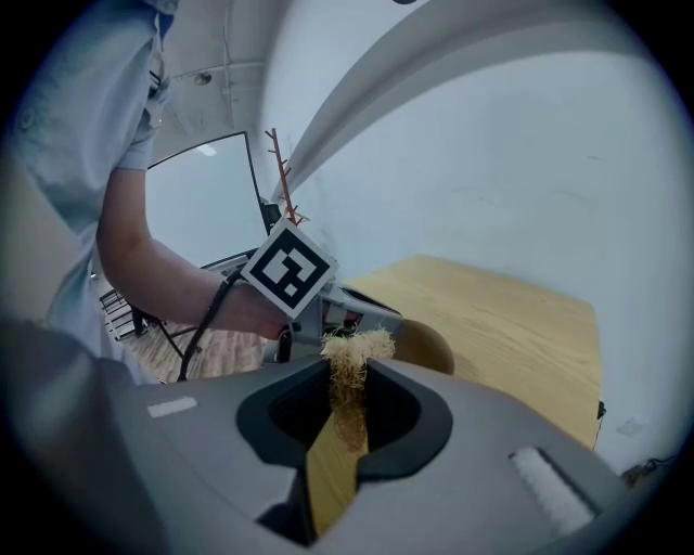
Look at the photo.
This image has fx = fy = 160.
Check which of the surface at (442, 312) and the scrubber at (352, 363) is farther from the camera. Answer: surface at (442, 312)
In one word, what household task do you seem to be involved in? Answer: Cleaning
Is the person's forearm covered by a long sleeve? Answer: No, it's bare.
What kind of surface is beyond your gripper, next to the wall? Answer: A light wooden tabletop
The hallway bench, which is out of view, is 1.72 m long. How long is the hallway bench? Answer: The hallway bench is 1.72 m long.
